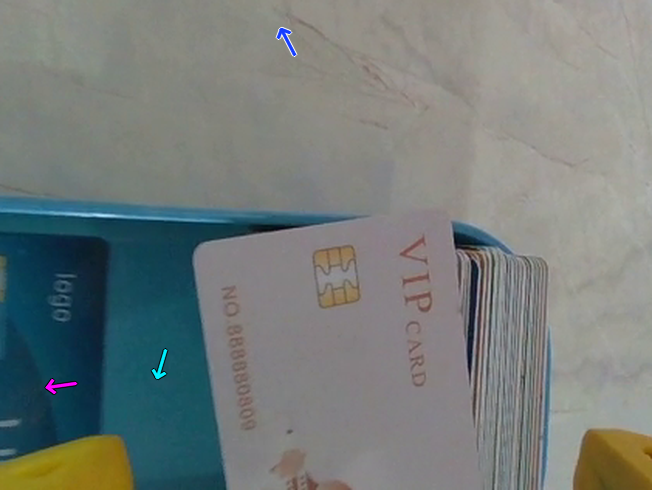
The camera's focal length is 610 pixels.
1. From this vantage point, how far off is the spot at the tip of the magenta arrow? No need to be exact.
around 0.15 m
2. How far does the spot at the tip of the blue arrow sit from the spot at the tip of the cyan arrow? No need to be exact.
around 0.10 m
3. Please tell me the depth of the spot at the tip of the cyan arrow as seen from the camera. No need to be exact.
around 0.16 m
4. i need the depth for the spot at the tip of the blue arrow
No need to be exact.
around 0.17 m
